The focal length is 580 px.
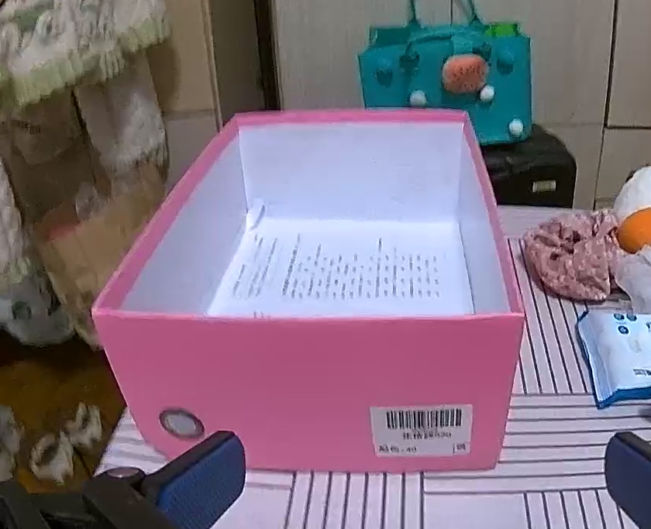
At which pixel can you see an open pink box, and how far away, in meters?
[306, 393], 0.273 meters

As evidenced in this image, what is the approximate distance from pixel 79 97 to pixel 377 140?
0.914 meters

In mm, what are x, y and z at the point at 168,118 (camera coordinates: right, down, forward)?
(-384, -351, 1332)

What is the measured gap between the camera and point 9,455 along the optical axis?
115.4 cm

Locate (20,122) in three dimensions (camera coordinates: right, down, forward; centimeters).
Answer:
(-77.2, -35.6, 127.5)

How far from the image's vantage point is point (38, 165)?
1.362 m

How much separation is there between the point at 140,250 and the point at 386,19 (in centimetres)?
92.0

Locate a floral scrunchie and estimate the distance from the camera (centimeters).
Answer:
(570, 250), 43.0 centimeters

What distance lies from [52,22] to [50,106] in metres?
0.441

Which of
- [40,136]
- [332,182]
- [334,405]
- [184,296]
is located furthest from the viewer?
[40,136]

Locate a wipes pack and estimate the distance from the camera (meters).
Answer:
(635, 355), 0.332 meters

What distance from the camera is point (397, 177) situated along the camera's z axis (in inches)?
20.20

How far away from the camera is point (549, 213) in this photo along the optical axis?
0.542 meters

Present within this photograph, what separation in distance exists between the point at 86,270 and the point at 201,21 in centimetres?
59.0

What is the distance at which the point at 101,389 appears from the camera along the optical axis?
4.477 ft

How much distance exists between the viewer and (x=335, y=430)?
28.6 centimetres

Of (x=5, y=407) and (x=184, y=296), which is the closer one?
(x=184, y=296)

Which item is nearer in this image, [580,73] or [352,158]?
[352,158]

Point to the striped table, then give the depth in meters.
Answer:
(415, 521), 0.275 meters

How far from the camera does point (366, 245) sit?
0.507 metres

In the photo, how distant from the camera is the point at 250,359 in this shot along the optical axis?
0.266 meters
